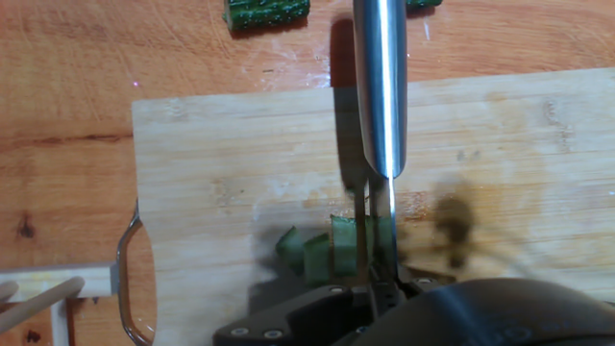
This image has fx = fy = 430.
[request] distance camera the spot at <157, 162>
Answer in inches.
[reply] 11.2
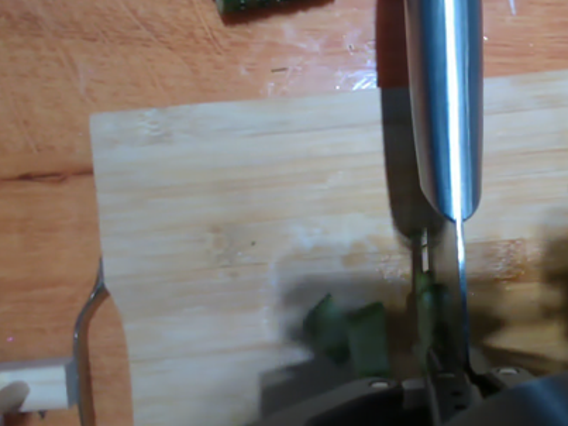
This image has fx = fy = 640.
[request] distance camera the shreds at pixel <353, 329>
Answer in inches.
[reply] 11.2
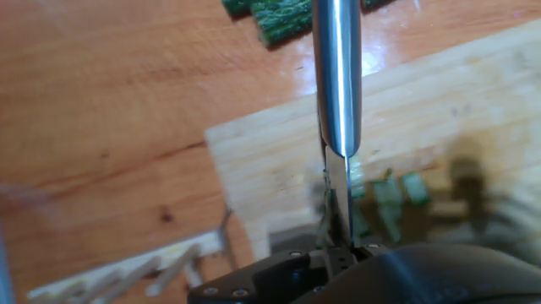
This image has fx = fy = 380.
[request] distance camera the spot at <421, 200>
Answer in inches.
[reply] 12.8
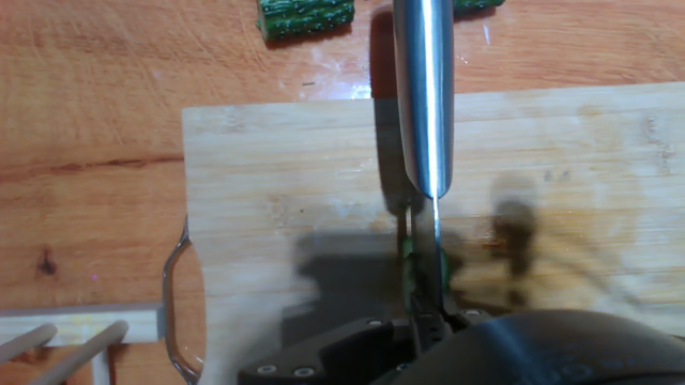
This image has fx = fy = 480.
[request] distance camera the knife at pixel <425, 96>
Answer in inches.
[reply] 7.5
